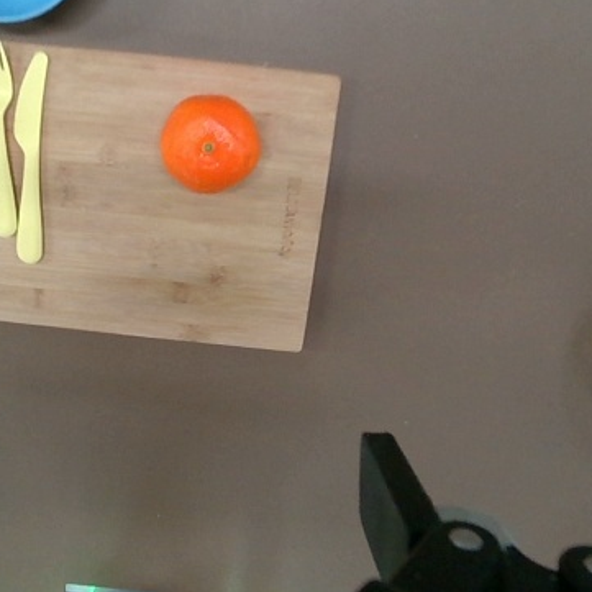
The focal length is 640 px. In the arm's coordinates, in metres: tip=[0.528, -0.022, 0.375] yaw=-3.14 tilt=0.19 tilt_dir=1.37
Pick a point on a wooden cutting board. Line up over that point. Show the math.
Wooden cutting board: pixel (150, 258)
Where the gripper would land: (217, 175)
Offset right in the picture: about -0.060 m
Offset up in the picture: about -0.083 m
Picture right, in the arm's axes = (cos(yaw), sin(yaw)) = (cos(-3.14), sin(-3.14)) = (-1.000, -0.002)
Picture up, in the arm's axes = (-sin(yaw), cos(yaw)) = (0.002, -1.000)
Move = offset right * picture right + offset up * picture up = -0.060 * (-1.000, -0.002) + (-0.083) * (0.002, -1.000) = (0.060, 0.083) m
New position = tip + move = (0.528, -0.022) + (0.060, 0.083) = (0.588, 0.061) m
Distance to move = sqrt(0.060^2 + 0.083^2) = 0.102 m
Lined up before moving (within 0.02 m)? 0.102 >= 0.02, so no
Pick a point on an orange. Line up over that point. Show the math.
Orange: pixel (212, 141)
Where the gripper would land: (217, 175)
Offset right in the picture: about -0.003 m
Offset up in the picture: about 0.025 m
Picture right, in the arm's axes = (cos(yaw), sin(yaw)) = (cos(-3.14), sin(-3.14)) = (-1.000, -0.002)
Picture up, in the arm's axes = (-sin(yaw), cos(yaw)) = (0.002, -1.000)
Move = offset right * picture right + offset up * picture up = -0.003 * (-1.000, -0.002) + 0.025 * (0.002, -1.000) = (0.003, -0.025) m
New position = tip + move = (0.528, -0.022) + (0.003, -0.025) = (0.531, -0.047) m
Distance to move = sqrt(0.003^2 + (-0.025)^2) = 0.025 m
Lined up before moving (within 0.02 m)? 0.025 >= 0.02, so no
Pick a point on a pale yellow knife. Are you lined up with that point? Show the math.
Pale yellow knife: pixel (33, 86)
Where the gripper would land: (217, 175)
Offset right in the picture: about -0.146 m
Offset up in the picture: about 0.062 m
Picture right, in the arm's axes = (cos(yaw), sin(yaw)) = (cos(-3.14), sin(-3.14)) = (-1.000, -0.002)
Picture up, in the arm's axes = (-sin(yaw), cos(yaw)) = (0.002, -1.000)
Move = offset right * picture right + offset up * picture up = -0.146 * (-1.000, -0.002) + 0.062 * (0.002, -1.000) = (0.146, -0.062) m
New position = tip + move = (0.528, -0.022) + (0.146, -0.062) = (0.674, -0.084) m
Distance to move = sqrt(0.146^2 + (-0.062)^2) = 0.159 m
Lined up (within 0.02 m)? 0.159 >= 0.02, so no
